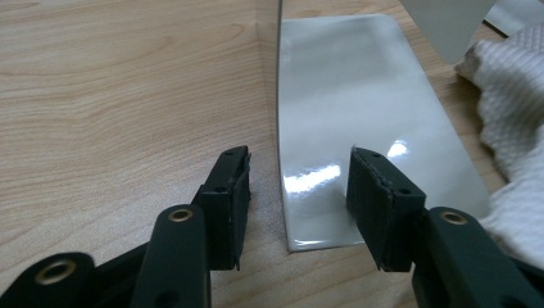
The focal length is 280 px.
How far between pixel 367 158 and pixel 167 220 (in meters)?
0.060

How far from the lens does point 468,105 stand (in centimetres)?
14.0

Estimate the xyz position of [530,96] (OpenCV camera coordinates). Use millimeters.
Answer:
(109, -24, 116)

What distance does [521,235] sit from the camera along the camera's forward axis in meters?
0.082

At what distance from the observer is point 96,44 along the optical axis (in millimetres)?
155

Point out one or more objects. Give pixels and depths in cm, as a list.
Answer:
- cloth [512,96]: 12.2 cm

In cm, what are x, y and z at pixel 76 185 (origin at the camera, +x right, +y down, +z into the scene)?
(-7.9, 1.3, 11.2)

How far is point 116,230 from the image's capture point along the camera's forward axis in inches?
4.06

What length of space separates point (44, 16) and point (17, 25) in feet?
0.048

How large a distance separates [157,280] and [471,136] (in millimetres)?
143

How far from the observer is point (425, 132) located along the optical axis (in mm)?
130

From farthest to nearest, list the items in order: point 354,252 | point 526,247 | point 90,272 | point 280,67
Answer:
1. point 280,67
2. point 354,252
3. point 526,247
4. point 90,272

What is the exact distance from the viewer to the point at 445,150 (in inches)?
4.93

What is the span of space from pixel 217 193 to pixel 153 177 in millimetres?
57

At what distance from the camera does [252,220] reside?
0.351 feet

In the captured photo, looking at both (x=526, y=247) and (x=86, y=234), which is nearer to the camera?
(x=526, y=247)

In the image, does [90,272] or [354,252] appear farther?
[354,252]

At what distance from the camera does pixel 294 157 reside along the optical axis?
0.122 meters
